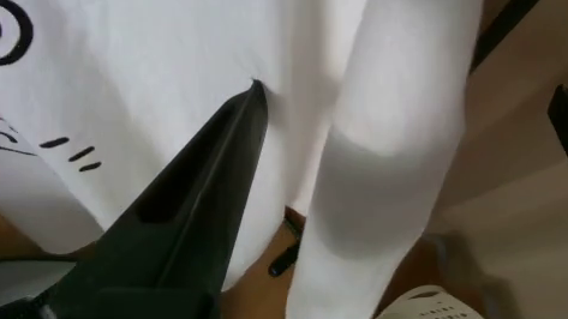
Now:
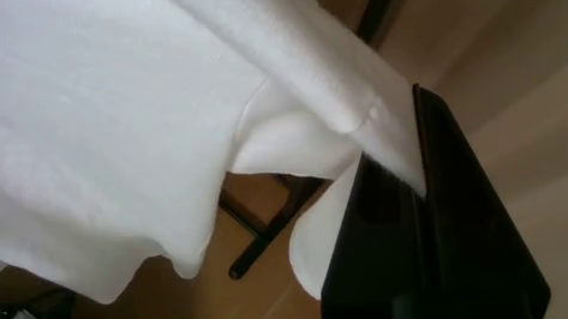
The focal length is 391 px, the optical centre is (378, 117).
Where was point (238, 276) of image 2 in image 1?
[277, 273]
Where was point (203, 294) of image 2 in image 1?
[242, 285]
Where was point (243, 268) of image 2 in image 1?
[282, 266]
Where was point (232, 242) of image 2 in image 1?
[275, 240]
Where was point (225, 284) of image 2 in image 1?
[263, 279]
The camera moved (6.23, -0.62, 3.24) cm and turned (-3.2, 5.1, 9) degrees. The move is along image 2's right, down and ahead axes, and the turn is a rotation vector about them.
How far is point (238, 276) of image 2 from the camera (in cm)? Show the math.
Match in image 1: (277, 273)
Lens distortion: small
Corrected for the turn = (277, 273) rotated by (3.2, -5.1, -9) degrees = (266, 268)
Parallax in x = 266 - 238 = 28 px
Pixels from centre = 266 - 378 = -112 px
Depth = (focal length × move right - pixels from centre × move ahead) / parallax = (391 × 6.23 - (-112) × 3.24) / 28 = (2435.93 - (-362.88)) / 28 = 2798.81 / 28 = 100.0 cm
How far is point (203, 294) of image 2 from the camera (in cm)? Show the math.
Match in image 1: (242, 285)
Lens distortion: small
Corrected for the turn = (242, 285) rotated by (3.2, -5.1, -9) degrees = (233, 287)
Parallax in x = 233 - 203 = 30 px
Pixels from centre = 233 - 378 = -145 px
Depth = (focal length × move right - pixels from centre × move ahead) / parallax = (391 × 6.23 - (-145) × 3.24) / 30 = (2435.93 - (-469.8)) / 30 = 2905.73 / 30 = 96.9 cm
